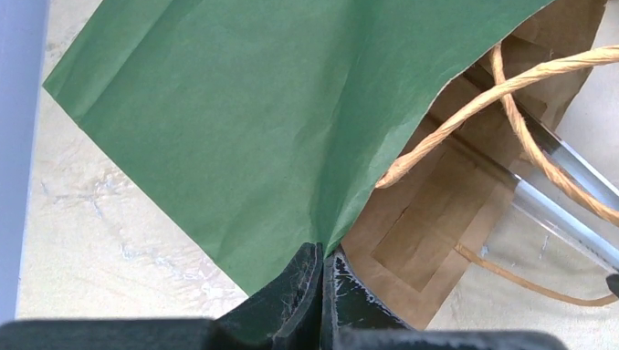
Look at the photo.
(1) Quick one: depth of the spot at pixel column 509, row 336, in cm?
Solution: 3.1 centimetres.
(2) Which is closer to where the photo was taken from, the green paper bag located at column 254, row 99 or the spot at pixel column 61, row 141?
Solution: The green paper bag located at column 254, row 99, I think.
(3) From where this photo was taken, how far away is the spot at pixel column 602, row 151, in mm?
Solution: Roughly 271 millimetres.
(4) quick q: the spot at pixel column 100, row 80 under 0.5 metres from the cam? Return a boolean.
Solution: true
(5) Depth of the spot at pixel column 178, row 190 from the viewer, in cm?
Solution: The camera is 22.4 centimetres from the spot at pixel column 178, row 190.
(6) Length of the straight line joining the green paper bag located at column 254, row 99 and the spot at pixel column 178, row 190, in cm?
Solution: About 6.6 centimetres.
